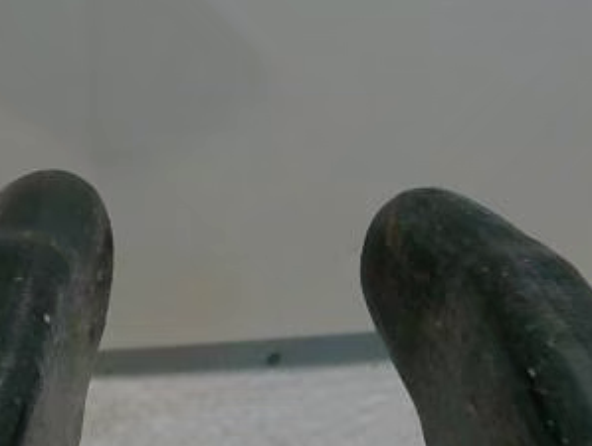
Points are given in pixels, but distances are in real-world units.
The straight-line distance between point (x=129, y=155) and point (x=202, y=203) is 19 millimeters.
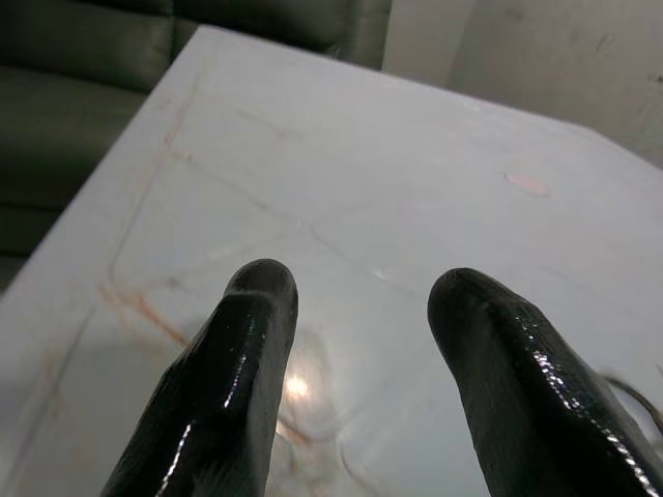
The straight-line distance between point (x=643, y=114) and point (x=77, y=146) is 1162 millimeters.
